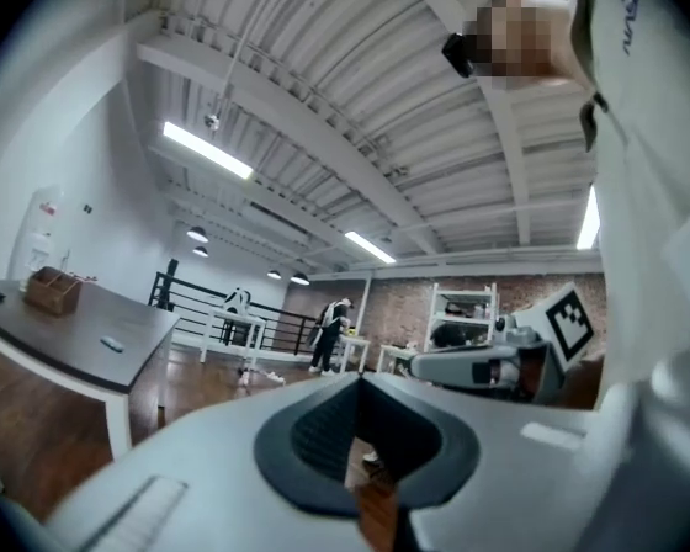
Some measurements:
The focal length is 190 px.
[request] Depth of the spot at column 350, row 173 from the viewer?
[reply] 6.5 feet
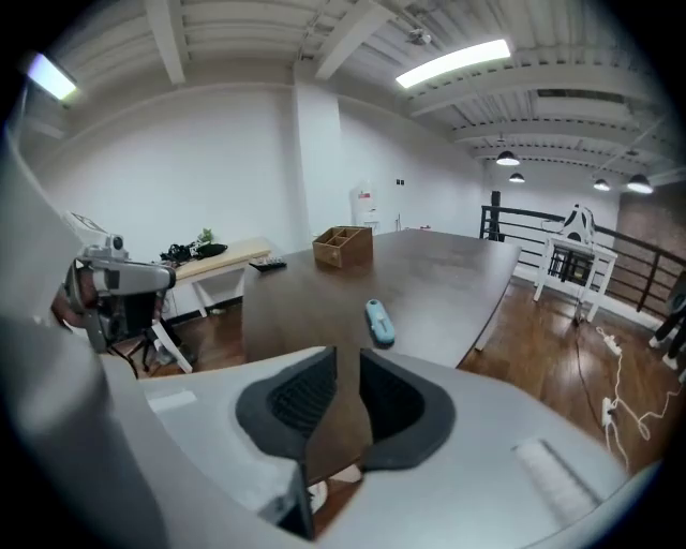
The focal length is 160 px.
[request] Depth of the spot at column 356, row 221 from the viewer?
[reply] 7.4 feet
